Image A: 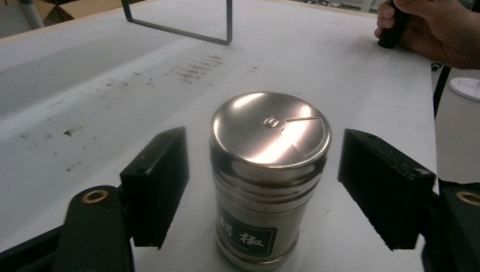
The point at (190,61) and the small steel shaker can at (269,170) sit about two hundred fifty-five millimetres from each other.
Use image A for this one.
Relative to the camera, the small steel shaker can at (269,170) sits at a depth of seventy-one millimetres.
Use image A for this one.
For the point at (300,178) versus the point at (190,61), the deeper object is the point at (190,61).
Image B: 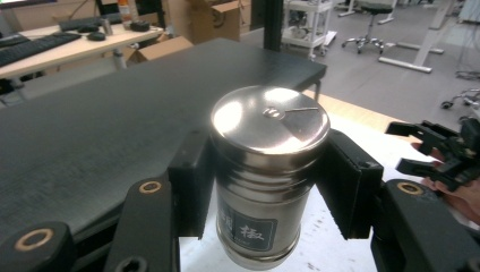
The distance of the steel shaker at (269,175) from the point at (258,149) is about nine millimetres.
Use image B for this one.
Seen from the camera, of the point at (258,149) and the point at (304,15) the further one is the point at (304,15).
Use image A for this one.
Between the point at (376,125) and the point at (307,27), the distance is two hundred fifty-seven millimetres.
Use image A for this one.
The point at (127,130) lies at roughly one hundred ninety-seven millimetres from the camera.
